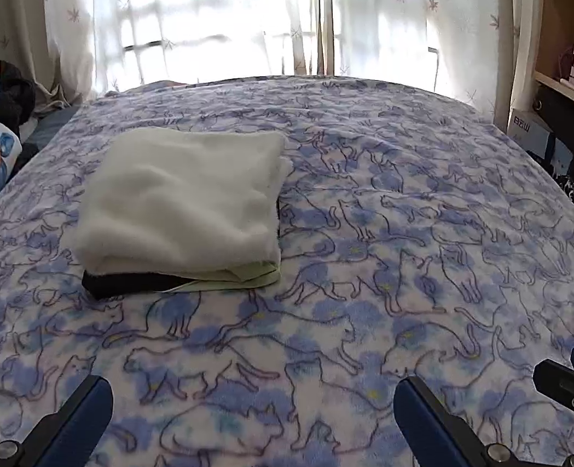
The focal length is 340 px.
The depth at the surface at column 214, row 50 is 1.169 m.
The distance between the lens and the surface at column 330, row 220 is 0.518 m.
The distance from the camera to the surface at column 53, row 67 is 0.961 m.
